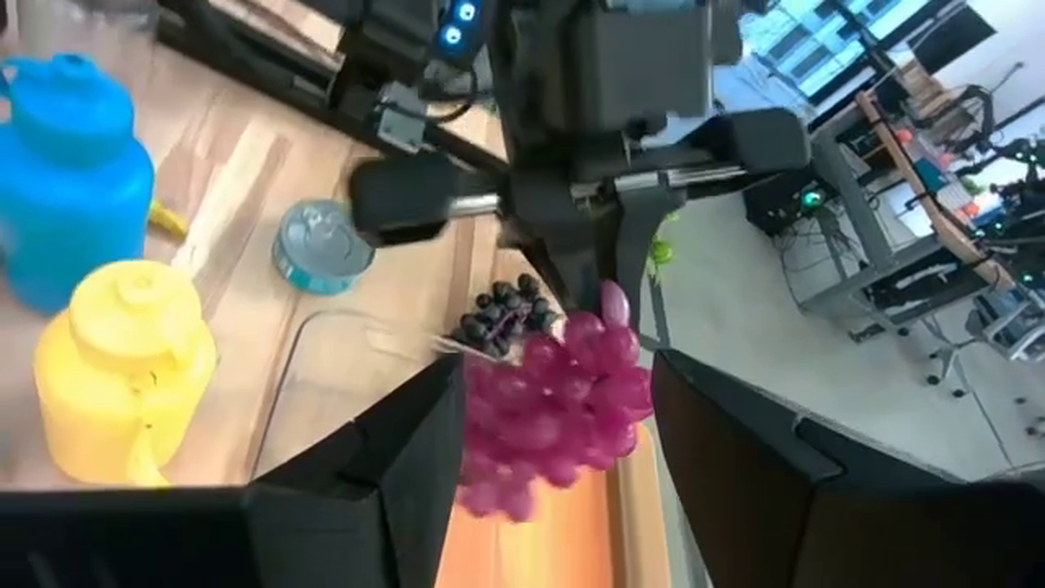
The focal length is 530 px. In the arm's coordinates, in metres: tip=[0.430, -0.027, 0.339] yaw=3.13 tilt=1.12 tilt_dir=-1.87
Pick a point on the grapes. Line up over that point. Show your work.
Grapes: at (557, 400)
Spot straight below the gripper: below the picture
Gap right in the picture ≈ 0.047 m
Gap up in the picture ≈ 0.040 m
Picture right, in the arm's axes = (cos(yaw), sin(yaw)) = (cos(3.13), sin(3.13)) = (-1.000, 0.012)
Picture up, in the arm's axes = (-sin(yaw), cos(yaw)) = (-0.012, -1.000)
Move = gap right * picture right + gap up * picture up = 0.047 * (-1.000, 0.012) + 0.040 * (-0.012, -1.000) = (-0.047, -0.039) m
Goal = tip + move = (0.430, -0.027) + (-0.047, -0.039) = (0.383, -0.066) m
Length of the move = sqrt((-0.047)^2 + (-0.039)^2) = 0.061 m
Already lined up (within 0.02 m)? 0.061 >= 0.02, so no
